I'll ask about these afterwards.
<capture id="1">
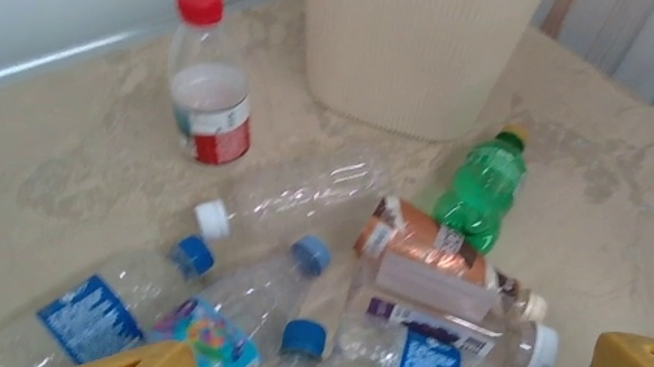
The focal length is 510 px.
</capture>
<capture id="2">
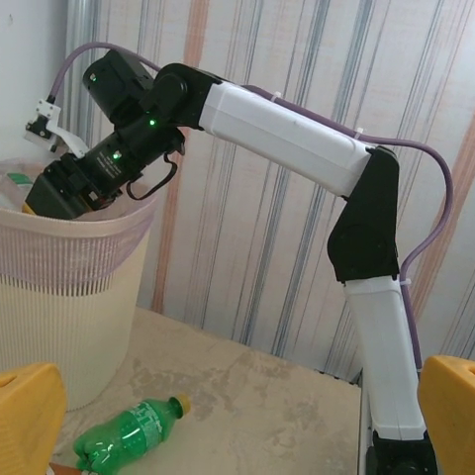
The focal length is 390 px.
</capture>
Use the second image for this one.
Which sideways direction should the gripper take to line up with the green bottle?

left

